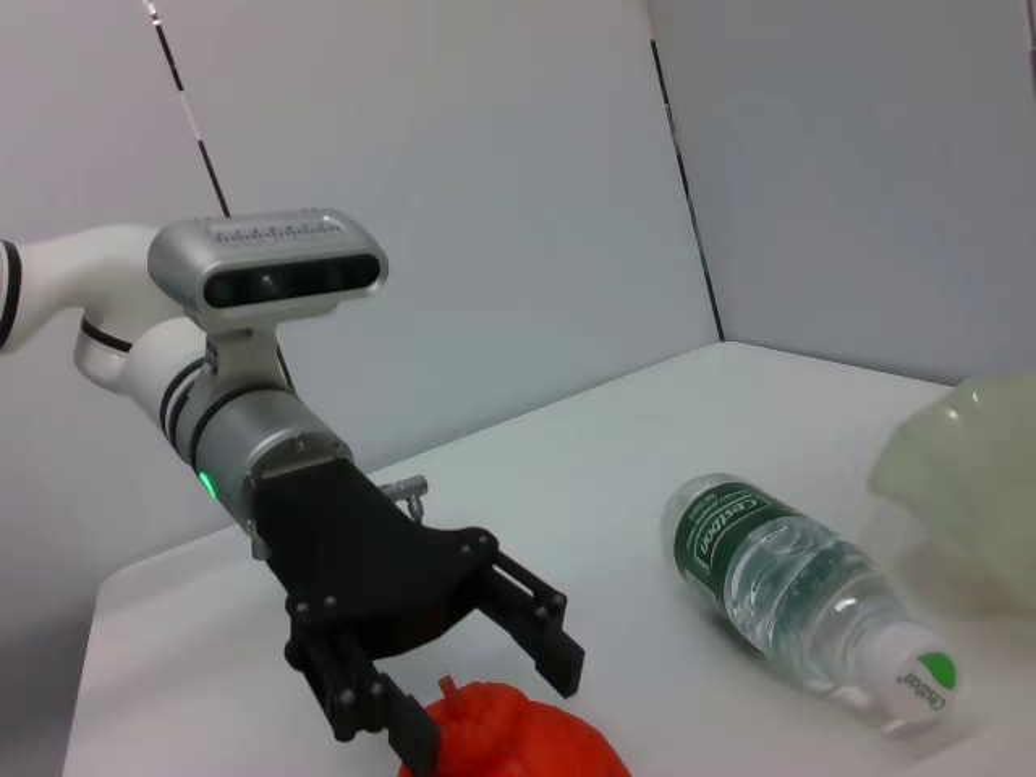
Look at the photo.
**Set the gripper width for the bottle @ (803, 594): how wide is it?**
The breadth of the bottle @ (803, 594) is about 58 mm.

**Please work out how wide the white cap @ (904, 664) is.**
The physical width of the white cap @ (904, 664) comes out to 32 mm.

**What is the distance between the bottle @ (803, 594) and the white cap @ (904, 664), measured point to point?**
Straight-line distance, the bottle @ (803, 594) to the white cap @ (904, 664): 53 mm.

